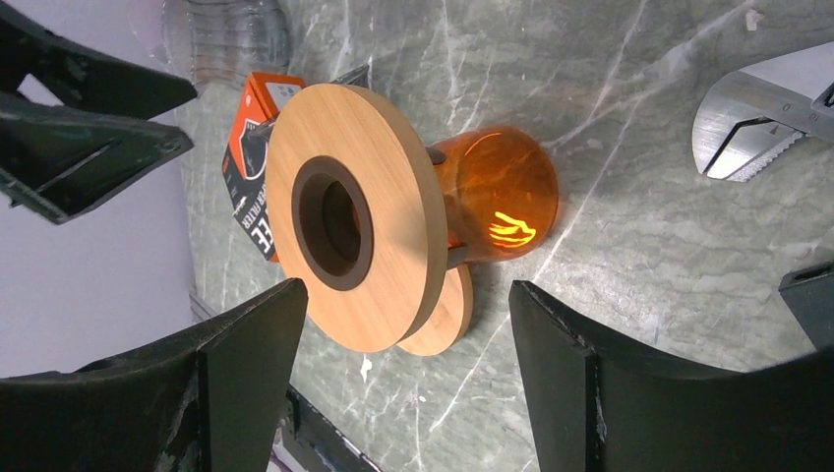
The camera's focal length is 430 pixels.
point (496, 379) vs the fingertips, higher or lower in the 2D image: lower
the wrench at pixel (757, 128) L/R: right
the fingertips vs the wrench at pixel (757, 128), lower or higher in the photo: lower
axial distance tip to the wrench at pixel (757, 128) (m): 0.069
